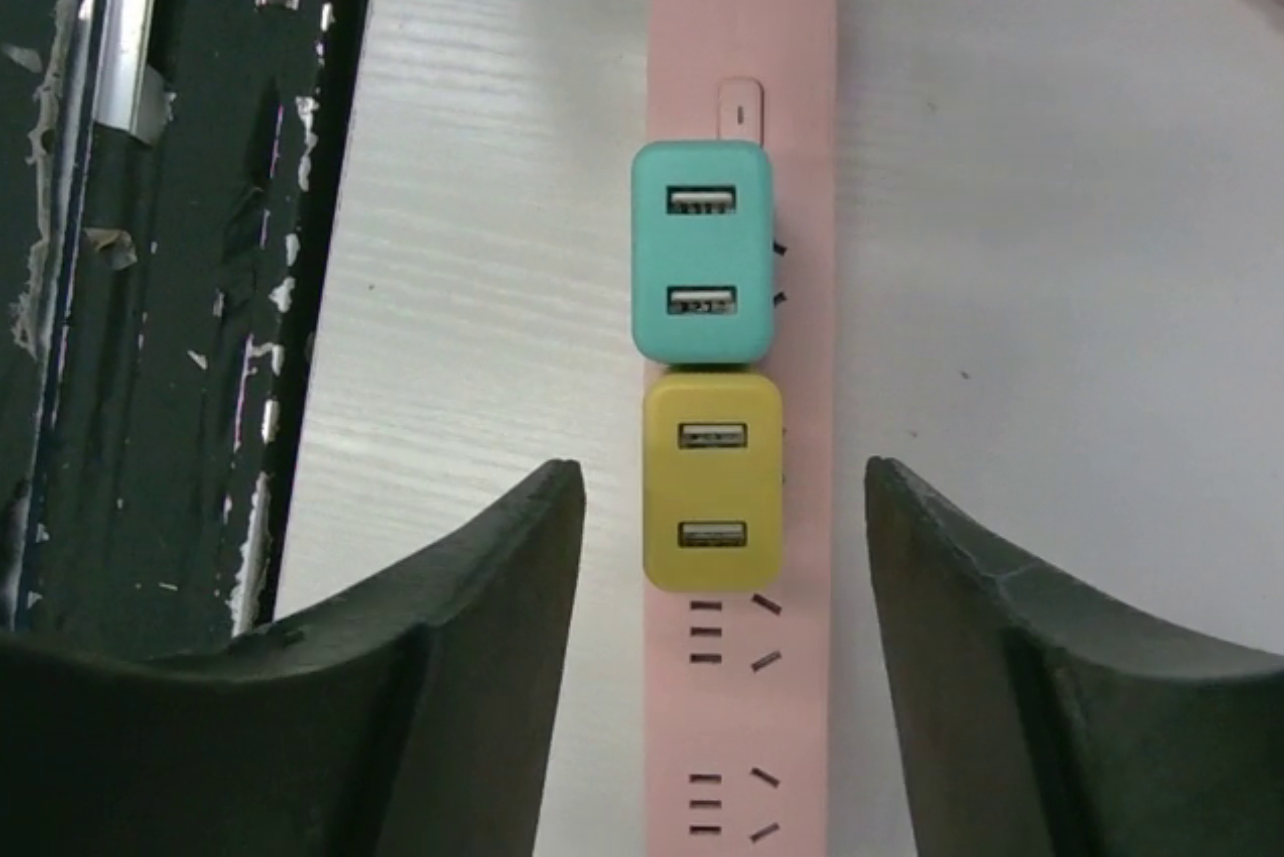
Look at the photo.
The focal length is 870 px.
Set the gripper width for the teal adapter: how wide is it?
Answer: Probably around 0.025 m.
How broad is the yellow plug?
Answer: About 0.025 m, judging by the image.
Check the length of the yellow plug.
Answer: It measures roughly 0.039 m.
Report the longest visible dimension of the teal adapter.
Answer: That's around 0.039 m.
